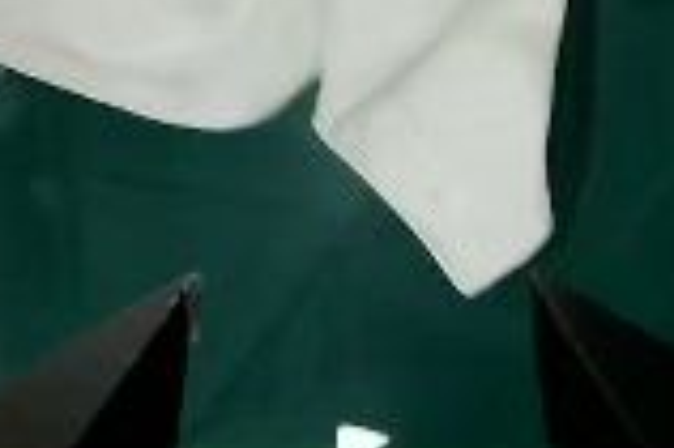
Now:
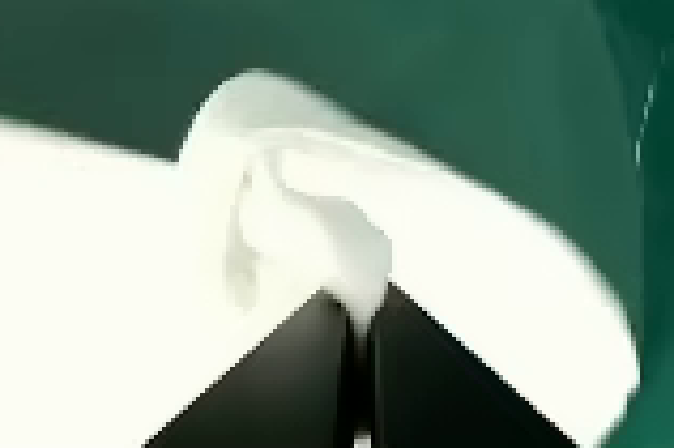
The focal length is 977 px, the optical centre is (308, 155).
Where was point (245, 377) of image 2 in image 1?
on the gripper
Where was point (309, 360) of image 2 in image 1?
on the gripper
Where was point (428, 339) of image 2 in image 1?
on the gripper
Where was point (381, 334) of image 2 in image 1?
on the gripper
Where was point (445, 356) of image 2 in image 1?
on the gripper
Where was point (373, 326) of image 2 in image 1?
on the gripper
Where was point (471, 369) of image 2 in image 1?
on the gripper
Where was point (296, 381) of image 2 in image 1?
on the gripper
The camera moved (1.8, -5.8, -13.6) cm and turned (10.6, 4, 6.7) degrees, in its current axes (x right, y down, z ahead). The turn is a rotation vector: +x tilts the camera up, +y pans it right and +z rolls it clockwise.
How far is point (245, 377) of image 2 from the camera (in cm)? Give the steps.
Same point in image 1: it moves with the camera, so can't triangulate
Depth ~ 12.4 cm
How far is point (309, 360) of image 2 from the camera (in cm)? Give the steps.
Same point in image 1: it moves with the camera, so can't triangulate
Depth ~ 12.9 cm
